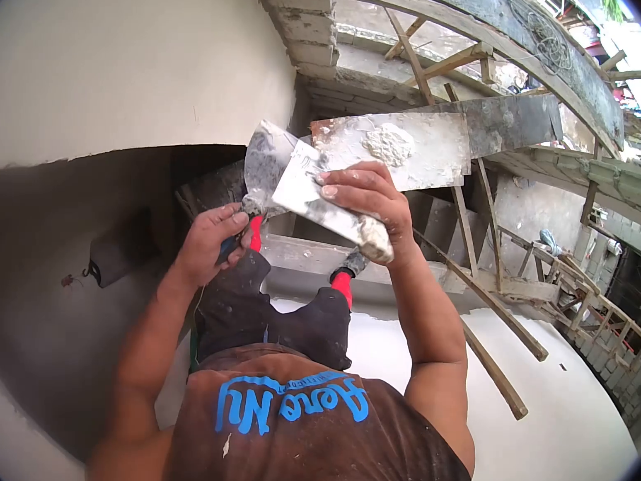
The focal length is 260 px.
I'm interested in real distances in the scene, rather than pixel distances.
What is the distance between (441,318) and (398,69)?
2.260 metres

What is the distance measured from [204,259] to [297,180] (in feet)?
0.547

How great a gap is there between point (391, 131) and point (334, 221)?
3.297 feet

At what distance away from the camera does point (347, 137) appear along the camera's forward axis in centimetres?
106.0

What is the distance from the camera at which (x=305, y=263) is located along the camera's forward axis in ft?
4.326

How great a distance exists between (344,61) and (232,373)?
2.576 meters

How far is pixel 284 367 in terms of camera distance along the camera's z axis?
1.122 feet

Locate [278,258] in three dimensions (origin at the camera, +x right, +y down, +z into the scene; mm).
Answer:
(-207, 89, 1247)

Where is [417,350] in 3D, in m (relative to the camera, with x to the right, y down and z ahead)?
(0.153, 0.171, 0.353)

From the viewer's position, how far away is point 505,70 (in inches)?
154.64

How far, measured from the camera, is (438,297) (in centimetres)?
32.1

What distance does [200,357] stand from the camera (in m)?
0.467

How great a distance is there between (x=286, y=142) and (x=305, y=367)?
0.342 m

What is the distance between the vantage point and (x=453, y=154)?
1075 millimetres

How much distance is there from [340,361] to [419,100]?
1.192m

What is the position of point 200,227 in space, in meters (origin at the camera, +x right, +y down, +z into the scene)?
(-0.158, -0.017, 0.309)

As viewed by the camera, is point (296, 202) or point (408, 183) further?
point (408, 183)

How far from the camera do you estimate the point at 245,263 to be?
666 millimetres

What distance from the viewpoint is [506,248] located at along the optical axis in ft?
8.039
